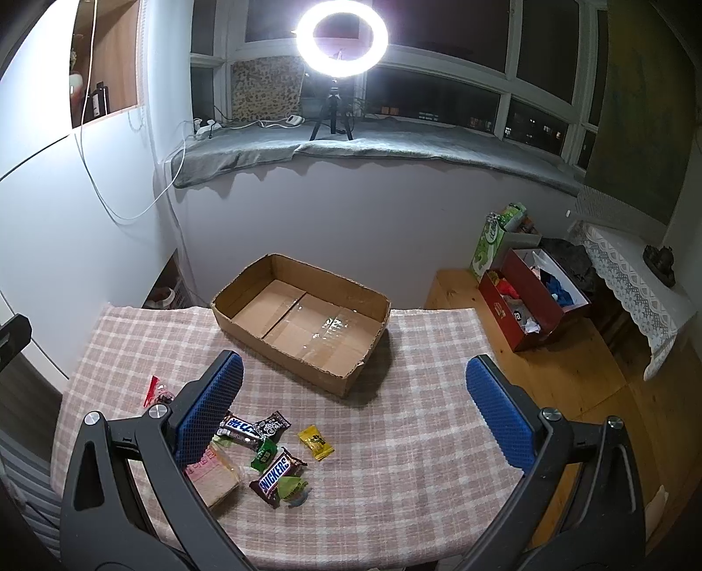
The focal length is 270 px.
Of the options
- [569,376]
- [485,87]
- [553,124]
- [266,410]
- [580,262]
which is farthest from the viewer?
[553,124]

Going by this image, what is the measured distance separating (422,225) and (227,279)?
72.2 cm

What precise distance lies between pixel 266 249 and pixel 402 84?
3.690 ft

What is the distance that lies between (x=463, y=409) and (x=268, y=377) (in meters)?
0.296

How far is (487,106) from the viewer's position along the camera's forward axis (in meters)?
1.229

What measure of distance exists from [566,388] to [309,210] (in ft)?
3.252

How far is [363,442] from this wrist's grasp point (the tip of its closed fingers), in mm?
253

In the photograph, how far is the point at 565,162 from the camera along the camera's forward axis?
140.1cm

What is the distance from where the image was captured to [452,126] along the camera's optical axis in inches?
51.87

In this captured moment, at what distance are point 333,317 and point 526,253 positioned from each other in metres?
0.737

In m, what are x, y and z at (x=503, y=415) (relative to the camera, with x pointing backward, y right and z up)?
(-0.075, 0.053, -0.048)

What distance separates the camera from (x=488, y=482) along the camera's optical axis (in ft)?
0.822

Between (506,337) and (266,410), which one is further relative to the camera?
(506,337)

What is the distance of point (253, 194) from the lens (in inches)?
29.22

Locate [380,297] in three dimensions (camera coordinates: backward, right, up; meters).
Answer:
(-0.437, 0.046, -0.032)

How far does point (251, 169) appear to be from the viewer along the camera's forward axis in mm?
692

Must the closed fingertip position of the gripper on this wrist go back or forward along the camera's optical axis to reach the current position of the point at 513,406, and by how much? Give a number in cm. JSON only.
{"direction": "back", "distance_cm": 5.7}

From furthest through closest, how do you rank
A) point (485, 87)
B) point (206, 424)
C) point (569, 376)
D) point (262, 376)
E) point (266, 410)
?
point (485, 87)
point (569, 376)
point (262, 376)
point (266, 410)
point (206, 424)

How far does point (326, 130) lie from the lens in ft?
2.683

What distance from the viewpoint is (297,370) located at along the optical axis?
1.184ft

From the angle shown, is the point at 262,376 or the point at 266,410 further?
the point at 262,376

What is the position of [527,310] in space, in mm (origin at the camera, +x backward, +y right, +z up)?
(-734, 561, -105)

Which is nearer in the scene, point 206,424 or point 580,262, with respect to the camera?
point 206,424

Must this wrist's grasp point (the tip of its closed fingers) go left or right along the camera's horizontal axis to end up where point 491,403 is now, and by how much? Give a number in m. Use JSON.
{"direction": "right", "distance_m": 0.052}

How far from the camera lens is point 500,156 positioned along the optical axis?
873 mm

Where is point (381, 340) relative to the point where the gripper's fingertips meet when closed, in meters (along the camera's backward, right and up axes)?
(-0.311, 0.047, -0.067)

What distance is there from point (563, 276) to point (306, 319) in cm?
84.9
